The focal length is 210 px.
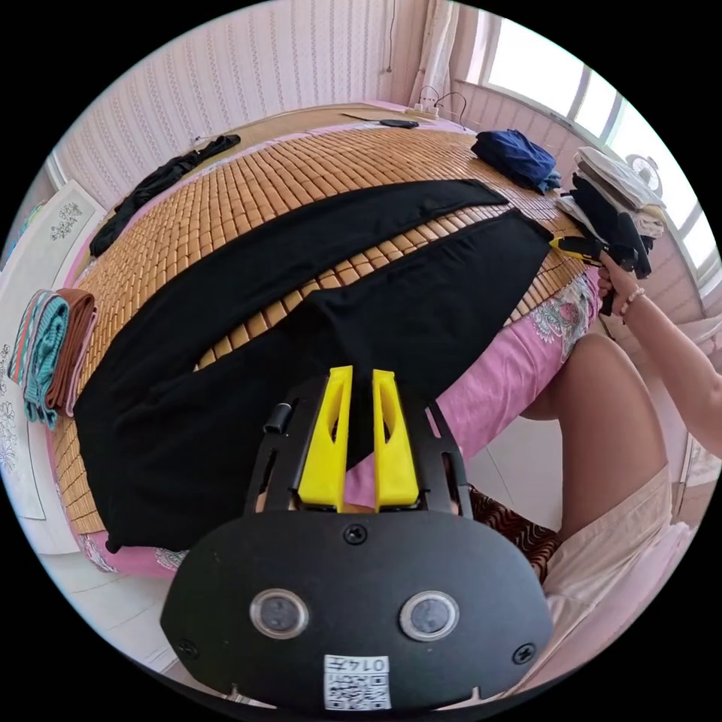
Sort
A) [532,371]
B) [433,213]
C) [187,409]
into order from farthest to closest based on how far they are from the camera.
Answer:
[433,213]
[532,371]
[187,409]

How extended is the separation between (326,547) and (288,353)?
215mm

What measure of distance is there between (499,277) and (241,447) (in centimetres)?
42.9

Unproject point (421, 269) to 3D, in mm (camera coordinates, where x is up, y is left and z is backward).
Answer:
(140, -84, -276)

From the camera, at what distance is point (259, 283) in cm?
25.8

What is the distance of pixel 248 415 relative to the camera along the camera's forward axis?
210 millimetres

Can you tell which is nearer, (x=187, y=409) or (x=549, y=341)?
(x=187, y=409)

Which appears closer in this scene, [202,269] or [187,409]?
[187,409]

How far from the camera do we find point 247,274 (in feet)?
0.862

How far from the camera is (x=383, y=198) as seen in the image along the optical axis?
0.327m

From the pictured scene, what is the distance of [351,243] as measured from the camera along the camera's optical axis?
286mm

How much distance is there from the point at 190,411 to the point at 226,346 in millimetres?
95

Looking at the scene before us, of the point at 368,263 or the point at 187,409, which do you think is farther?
the point at 368,263

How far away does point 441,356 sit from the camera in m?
0.237

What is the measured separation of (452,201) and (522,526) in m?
0.686

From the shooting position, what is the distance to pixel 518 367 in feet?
0.803

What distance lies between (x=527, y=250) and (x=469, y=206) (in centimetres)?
15.6

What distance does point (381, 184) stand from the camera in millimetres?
361

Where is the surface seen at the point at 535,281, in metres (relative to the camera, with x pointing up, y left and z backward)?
(0.158, -0.315, -0.291)

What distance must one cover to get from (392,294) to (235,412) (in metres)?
0.237

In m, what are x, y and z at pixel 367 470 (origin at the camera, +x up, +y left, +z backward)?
(-0.108, -0.005, -0.208)

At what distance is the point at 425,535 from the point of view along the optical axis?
1.78 inches

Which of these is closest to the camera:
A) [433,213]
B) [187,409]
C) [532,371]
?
[187,409]
